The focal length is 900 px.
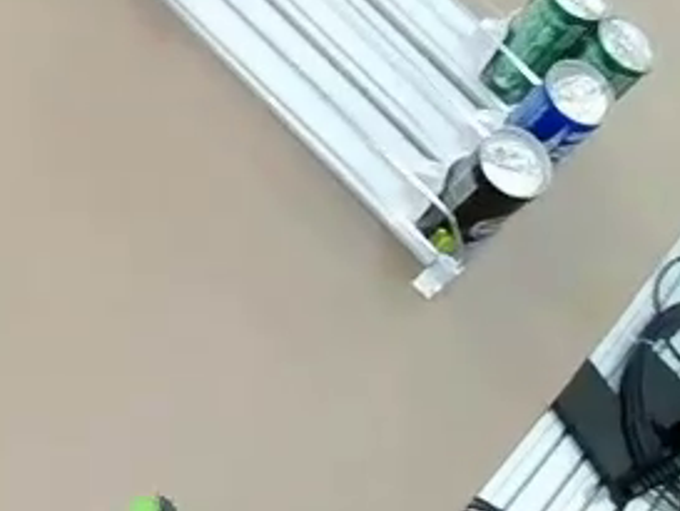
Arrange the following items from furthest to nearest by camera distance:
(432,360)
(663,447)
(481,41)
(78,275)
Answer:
(663,447) → (481,41) → (432,360) → (78,275)

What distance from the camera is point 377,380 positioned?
2.081ft

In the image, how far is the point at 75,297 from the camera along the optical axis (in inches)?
23.22

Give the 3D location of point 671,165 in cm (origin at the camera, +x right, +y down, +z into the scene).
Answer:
(30.5, -8.1, 79.1)

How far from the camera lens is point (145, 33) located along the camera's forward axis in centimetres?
67.4

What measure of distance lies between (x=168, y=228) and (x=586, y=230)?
1.126ft

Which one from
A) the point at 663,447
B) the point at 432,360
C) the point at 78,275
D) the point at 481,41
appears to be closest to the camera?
the point at 78,275

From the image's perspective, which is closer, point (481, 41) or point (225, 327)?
point (225, 327)

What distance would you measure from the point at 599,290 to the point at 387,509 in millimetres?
259

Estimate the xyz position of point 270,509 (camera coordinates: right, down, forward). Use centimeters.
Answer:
(-4.6, 16.8, 58.0)

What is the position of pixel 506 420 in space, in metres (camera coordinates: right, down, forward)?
(0.123, 0.122, 0.652)

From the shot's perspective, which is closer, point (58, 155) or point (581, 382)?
point (58, 155)

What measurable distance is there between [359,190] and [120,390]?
0.759 ft

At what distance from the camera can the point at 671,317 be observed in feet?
2.96

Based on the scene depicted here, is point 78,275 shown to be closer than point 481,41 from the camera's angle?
Yes

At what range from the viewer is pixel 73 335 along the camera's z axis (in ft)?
1.91

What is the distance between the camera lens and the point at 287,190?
66.4cm

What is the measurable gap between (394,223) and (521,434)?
18.5cm

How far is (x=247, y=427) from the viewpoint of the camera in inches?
23.42

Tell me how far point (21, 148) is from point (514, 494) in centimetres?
51.5

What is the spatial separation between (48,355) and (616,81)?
446 millimetres

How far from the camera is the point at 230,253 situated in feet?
2.08

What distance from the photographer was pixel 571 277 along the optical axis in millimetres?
713
